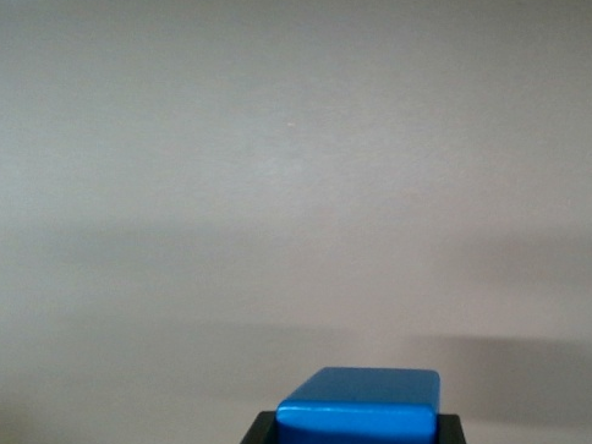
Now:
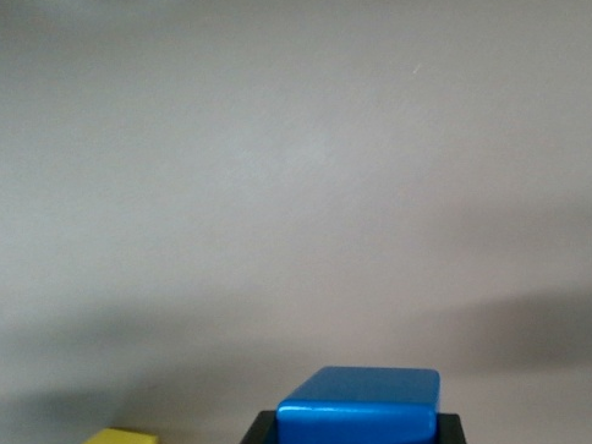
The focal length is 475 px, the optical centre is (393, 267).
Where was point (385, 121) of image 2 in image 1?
[244, 177]
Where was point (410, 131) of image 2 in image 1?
[267, 193]
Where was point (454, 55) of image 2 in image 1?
[326, 122]
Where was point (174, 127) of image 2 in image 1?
[28, 130]
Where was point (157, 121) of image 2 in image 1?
[11, 119]
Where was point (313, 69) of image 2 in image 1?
[179, 102]
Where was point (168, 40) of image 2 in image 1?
[34, 35]
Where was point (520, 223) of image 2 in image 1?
[366, 320]
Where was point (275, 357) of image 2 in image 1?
[94, 399]
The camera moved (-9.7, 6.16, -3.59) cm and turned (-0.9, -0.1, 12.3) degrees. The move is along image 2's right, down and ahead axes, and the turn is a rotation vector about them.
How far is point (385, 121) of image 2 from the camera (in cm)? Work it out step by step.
In image 1: (244, 177)
Lens distortion: small
Without the rotation = (244, 177) rotated by (0.9, 0.1, -12.3) degrees = (228, 203)
Disparity in x = 228 - 385 = -157 px
Pixels from centre = 228 - 393 = -165 px
Depth = (focal length · move right - pixels from centre · move ahead) / disparity = (475 · (-9.7) - (-165) · (-3.59)) / (-157) = (-4607.5 - 592.35) / (-157) = -5199.85 / (-157) = 33.1 cm
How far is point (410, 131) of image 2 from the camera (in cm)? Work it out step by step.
In image 1: (267, 193)
Lens distortion: small
Without the rotation = (267, 193) rotated by (0.9, 0.1, -12.3) degrees = (254, 214)
Disparity in x = 254 - 410 = -156 px
Pixels from centre = 254 - 393 = -139 px
Depth = (focal length · move right - pixels from centre · move ahead) / disparity = (475 · (-9.7) - (-139) · (-3.59)) / (-156) = (-4607.5 - 499.01) / (-156) = -5106.51 / (-156) = 32.7 cm
